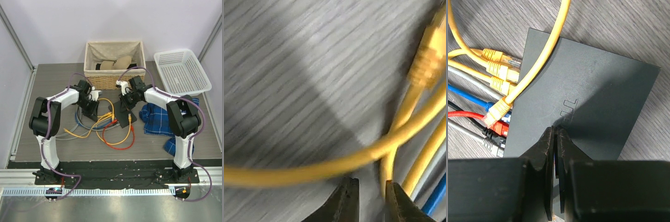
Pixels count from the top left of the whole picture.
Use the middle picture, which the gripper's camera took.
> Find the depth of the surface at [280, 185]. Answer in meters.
Around 0.128 meters
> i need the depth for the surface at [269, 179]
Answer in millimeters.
Around 126 millimeters
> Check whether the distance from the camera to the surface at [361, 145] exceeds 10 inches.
Nope
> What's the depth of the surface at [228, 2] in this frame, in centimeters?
Around 10.3 centimeters
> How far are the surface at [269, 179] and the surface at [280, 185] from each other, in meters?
Around 0.006 meters
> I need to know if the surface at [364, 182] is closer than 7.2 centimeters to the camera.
Nope
